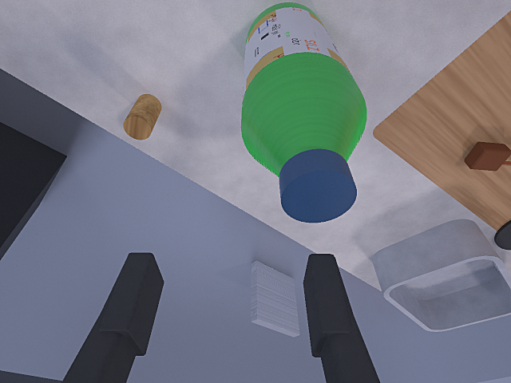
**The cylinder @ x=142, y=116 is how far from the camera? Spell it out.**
Twenty-four centimetres.

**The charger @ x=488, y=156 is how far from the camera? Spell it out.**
Thirty centimetres.

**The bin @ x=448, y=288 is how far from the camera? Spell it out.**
Fifty-one centimetres.

